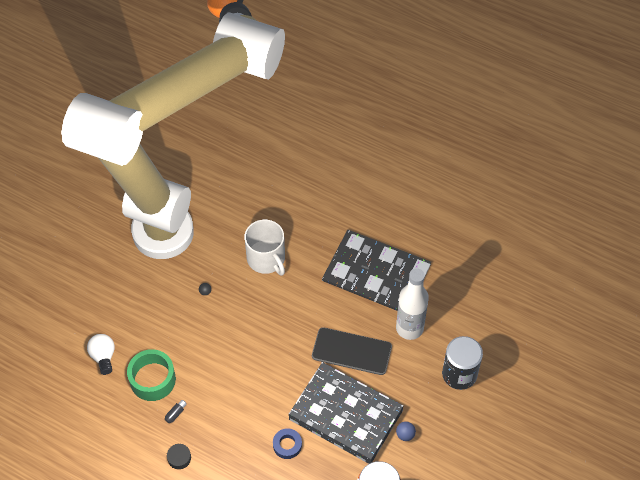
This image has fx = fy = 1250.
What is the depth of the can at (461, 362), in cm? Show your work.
True size ≈ 7.0 cm
Edges: (445, 358), (479, 367)
Apparent size = √((479 - 445)² + (367 - 358)²) = 35 px
Distance from the camera = focal length × true size / apparent size = 1250 × 7.0 / 35 = 250.0 cm
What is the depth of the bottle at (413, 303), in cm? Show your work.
True size ≈ 5.5 cm
Edges: (399, 302), (426, 305)
Apparent size = √((426 - 399)² + (305 - 302)²) = 27 px
Distance from the camera = focal length × true size / apparent size = 1250 × 5.5 / 27 = 254.6 cm
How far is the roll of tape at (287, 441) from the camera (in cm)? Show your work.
True size ≈ 6.2 cm
Edges: (287, 428), (287, 458)
Apparent size = 458 - 428 = 30 px
Distance from the camera = focal length × true size / apparent size = 1250 × 6.2 / 30 = 258.3 cm
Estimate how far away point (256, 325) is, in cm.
269.8
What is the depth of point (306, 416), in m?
2.556
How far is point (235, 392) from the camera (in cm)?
261.9
